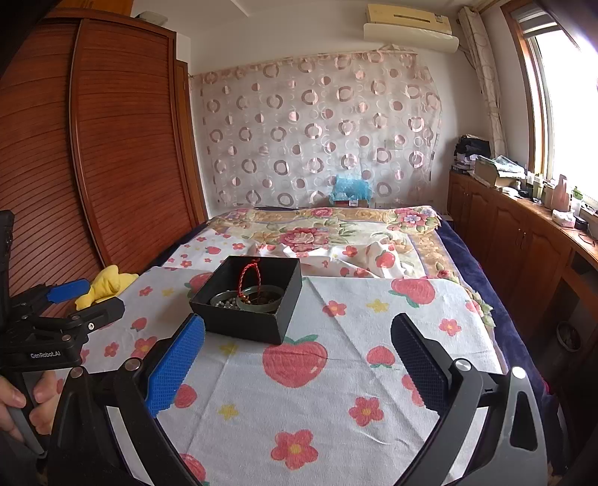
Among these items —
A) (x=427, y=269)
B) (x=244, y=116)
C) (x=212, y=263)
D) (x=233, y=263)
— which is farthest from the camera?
(x=244, y=116)

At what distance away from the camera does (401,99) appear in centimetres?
153.1

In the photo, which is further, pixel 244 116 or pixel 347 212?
pixel 244 116

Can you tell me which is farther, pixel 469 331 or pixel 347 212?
pixel 347 212

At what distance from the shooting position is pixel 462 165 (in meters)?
1.558

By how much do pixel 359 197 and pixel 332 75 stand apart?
1156mm

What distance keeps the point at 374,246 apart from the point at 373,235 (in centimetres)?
31.3

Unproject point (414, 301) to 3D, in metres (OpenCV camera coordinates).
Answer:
(0.181, 0.078, 0.321)

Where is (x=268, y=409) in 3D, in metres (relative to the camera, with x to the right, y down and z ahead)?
(-0.031, 0.166, 0.201)

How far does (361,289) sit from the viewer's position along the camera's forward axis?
1.197 feet

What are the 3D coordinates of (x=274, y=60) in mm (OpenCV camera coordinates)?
(-214, -1750, 1555)

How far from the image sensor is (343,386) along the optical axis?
0.718ft

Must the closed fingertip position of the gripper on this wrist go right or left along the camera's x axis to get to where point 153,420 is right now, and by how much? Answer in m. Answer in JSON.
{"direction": "left", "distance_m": 0.041}

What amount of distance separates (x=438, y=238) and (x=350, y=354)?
1046 millimetres

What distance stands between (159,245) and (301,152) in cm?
146.0

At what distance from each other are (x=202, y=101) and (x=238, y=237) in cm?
168.1

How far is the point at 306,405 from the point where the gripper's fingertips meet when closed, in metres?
0.145

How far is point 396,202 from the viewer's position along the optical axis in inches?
78.09

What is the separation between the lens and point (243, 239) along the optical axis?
122.6cm

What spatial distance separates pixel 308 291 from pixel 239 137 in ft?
6.749

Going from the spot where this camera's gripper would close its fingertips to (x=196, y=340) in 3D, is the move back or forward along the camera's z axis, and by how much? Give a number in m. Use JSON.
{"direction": "back", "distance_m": 0.031}

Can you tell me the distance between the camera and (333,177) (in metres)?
2.044

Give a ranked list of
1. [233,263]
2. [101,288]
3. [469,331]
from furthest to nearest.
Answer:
[101,288] → [233,263] → [469,331]

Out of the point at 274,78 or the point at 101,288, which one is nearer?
the point at 101,288

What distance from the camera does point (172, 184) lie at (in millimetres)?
1156

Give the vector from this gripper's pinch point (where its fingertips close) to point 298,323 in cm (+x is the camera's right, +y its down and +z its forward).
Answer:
(0.0, 6.4, 18.4)

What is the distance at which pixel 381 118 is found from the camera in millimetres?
1676
